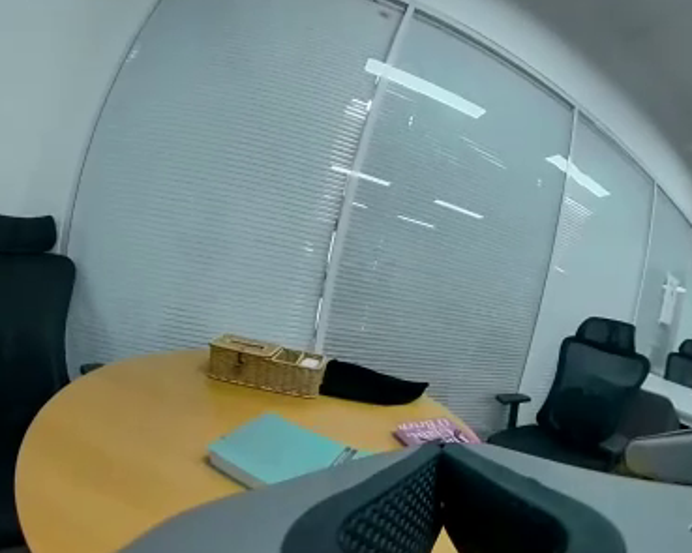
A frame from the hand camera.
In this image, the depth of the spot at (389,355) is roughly 112.8 cm.
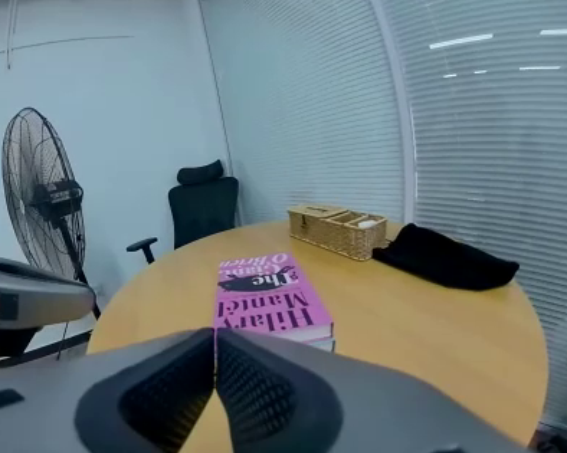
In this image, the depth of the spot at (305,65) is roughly 81.9 cm.
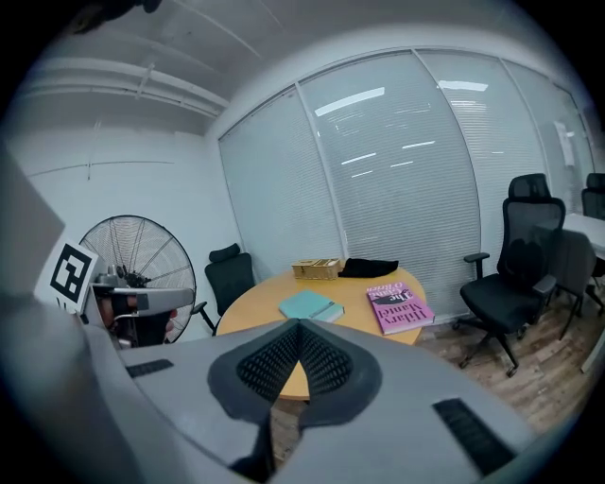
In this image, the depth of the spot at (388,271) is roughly 66.1 cm.
